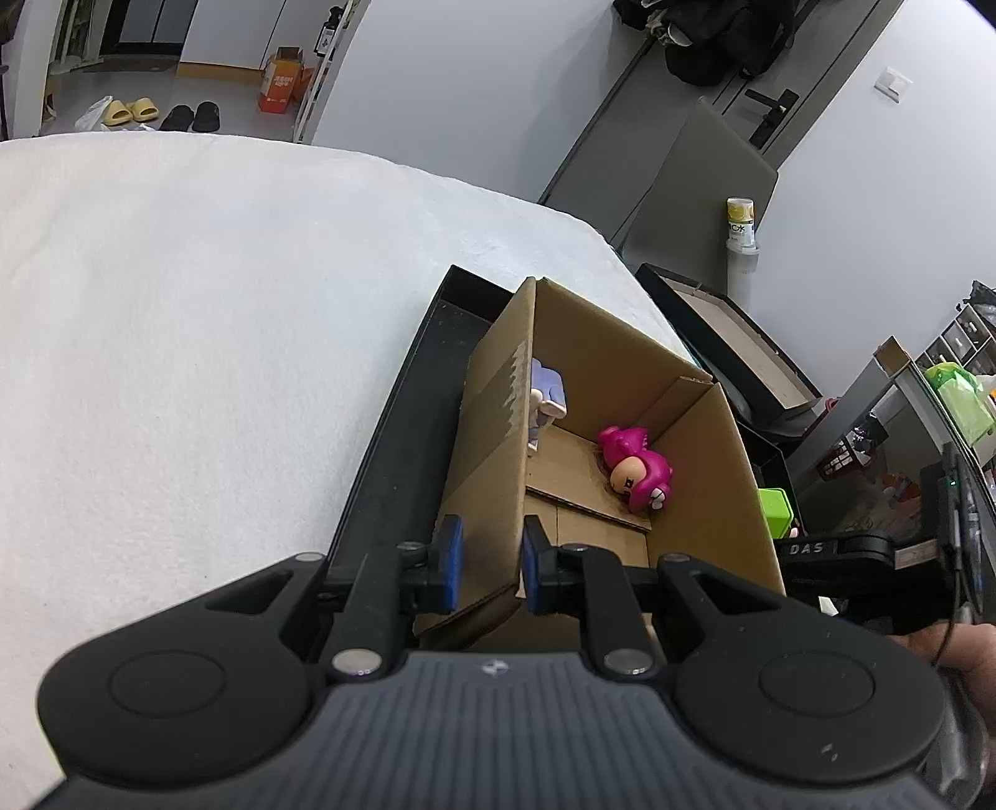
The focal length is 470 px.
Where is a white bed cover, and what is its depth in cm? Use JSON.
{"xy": [212, 308], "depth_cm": 26.3}
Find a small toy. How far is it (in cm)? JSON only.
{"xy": [641, 473], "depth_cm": 28.5}
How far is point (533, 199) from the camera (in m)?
1.638
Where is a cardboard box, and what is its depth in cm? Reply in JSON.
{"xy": [620, 378], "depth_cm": 30.1}
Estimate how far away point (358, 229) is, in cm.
40.2
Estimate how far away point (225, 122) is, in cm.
132.3
